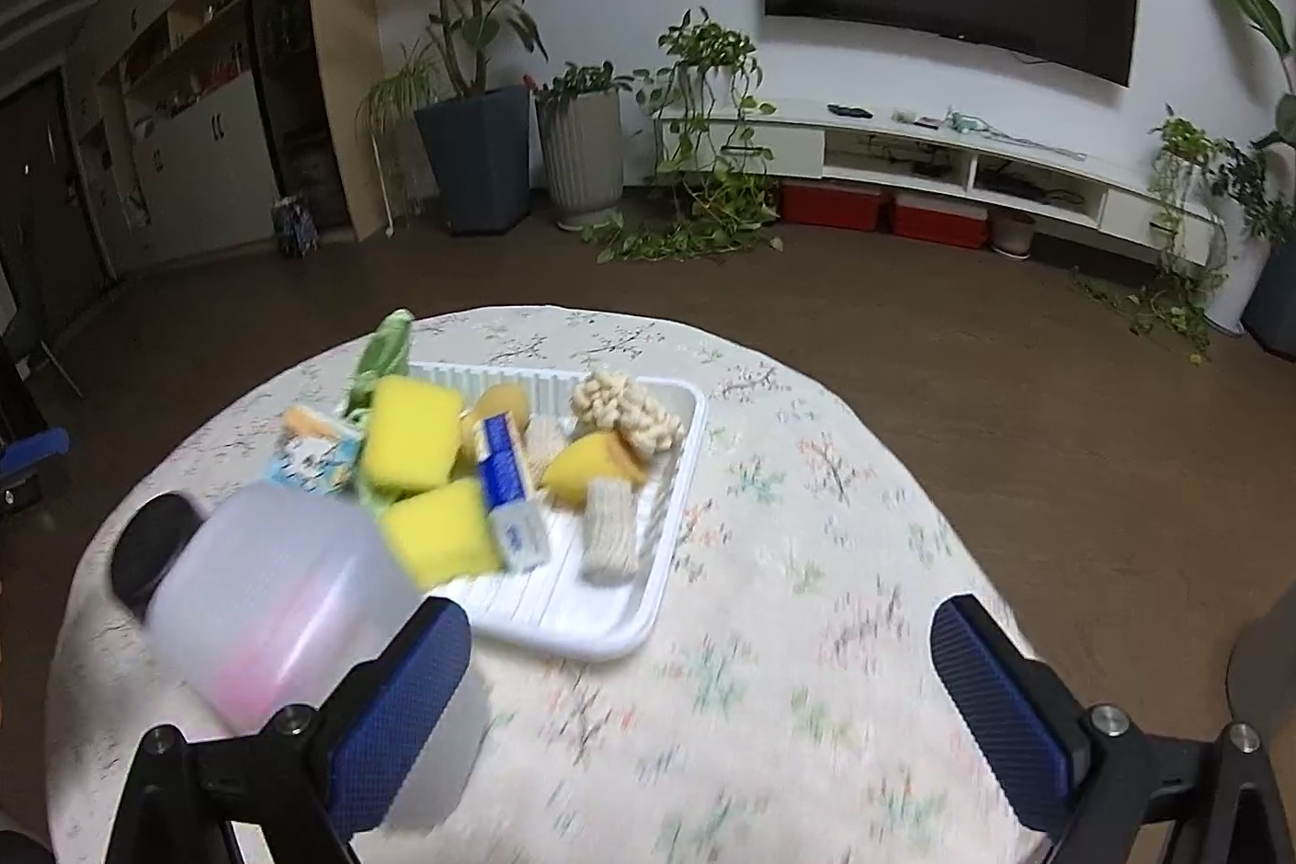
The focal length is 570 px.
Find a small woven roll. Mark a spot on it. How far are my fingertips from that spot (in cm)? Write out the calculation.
Where the fingertips would meet: at (702, 596), depth ≈ 12.9 cm
Small woven roll: at (610, 539), depth ≈ 27.9 cm
Forward = object depth − fingertip depth = 27.9 − 12.9 = 15.0 cm
Right of the fingertips ≈ -4.5 cm
Down from the fingertips ≈ 1.3 cm
Distance = √(forward² + right² + down²) = √(15.0² + (-4.5)² + 1.3²) = 15.7 cm
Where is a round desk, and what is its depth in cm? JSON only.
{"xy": [744, 768], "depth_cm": 21.0}
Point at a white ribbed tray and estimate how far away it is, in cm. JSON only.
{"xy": [606, 635], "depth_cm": 22.9}
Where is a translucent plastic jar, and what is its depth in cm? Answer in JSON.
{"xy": [284, 612], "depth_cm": 12.8}
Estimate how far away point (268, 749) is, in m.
0.05
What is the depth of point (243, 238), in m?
2.13
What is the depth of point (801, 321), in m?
1.36
